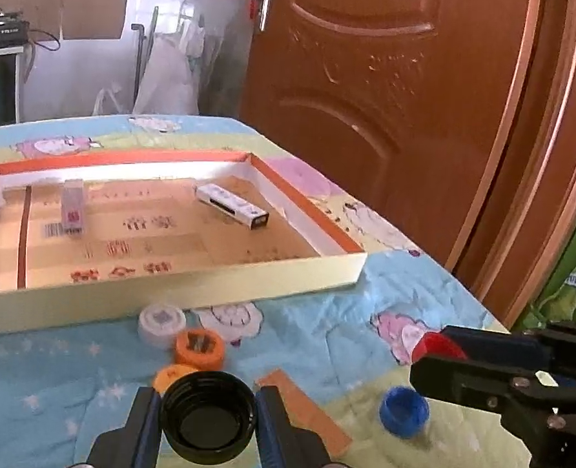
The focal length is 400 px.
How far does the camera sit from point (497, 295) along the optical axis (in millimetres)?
654

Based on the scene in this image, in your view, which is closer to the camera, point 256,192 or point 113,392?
point 113,392

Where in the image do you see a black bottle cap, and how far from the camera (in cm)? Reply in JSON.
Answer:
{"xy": [210, 417], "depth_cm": 11.5}

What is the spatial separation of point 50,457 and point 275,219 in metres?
0.307

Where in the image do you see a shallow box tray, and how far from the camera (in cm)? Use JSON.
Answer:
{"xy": [162, 296], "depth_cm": 24.0}

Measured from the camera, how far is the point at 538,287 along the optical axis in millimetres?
631

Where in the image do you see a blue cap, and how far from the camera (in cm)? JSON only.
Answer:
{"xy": [404, 412], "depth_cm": 22.0}

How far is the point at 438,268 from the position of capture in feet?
1.371

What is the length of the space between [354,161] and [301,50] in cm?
35.1

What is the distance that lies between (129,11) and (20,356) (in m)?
2.195

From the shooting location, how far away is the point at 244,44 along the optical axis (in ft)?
5.405

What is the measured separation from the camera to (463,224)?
0.673 meters

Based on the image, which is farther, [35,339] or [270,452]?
[35,339]

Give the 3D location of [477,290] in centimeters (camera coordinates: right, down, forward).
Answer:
(36.1, 9.2, 68.4)

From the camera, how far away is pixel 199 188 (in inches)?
15.59

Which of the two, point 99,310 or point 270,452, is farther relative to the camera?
point 99,310

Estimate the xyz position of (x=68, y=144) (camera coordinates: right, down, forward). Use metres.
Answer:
(-0.302, -0.138, 0.494)

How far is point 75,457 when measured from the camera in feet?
0.470

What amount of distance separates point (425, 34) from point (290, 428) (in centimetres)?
77.3

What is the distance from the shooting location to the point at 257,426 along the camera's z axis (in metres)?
0.108
